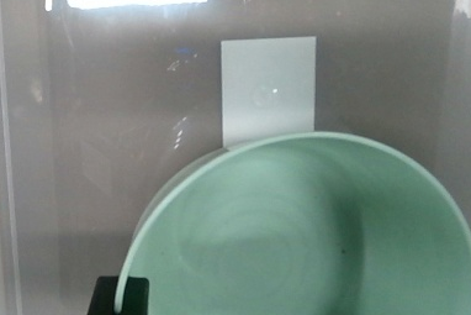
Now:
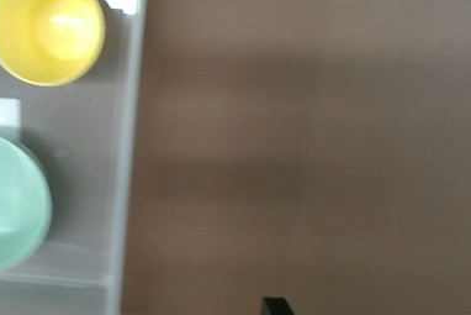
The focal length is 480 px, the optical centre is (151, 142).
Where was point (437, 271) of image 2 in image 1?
out of view
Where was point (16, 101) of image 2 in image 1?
[308, 45]
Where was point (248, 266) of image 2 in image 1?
out of view
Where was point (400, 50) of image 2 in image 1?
out of view
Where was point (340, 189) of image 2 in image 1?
out of view
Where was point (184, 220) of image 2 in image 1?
out of view
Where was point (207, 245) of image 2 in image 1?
out of view
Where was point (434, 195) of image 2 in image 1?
out of view
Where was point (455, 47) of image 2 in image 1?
out of view
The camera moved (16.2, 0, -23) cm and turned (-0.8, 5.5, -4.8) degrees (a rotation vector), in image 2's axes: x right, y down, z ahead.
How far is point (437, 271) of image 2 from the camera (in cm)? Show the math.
In image 1: out of view, so can't triangulate
Depth: about 44.2 cm
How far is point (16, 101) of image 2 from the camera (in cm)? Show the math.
In image 1: (308, 45)
Lens distortion: small
With the camera's turn undone = (308, 45) rotated by (0.8, -5.5, 4.8) degrees = (266, 52)
Parallax in x = 266 - 16 = 250 px
Pixels from centre = 266 - 151 = 115 px
Depth = (focal length * move right - pixels from centre * move ahead) / parallax = (480 * 16.2 - 115 * (-23)) / 250 = (7776 - (-2645)) / 250 = 10421 / 250 = 41.7 cm
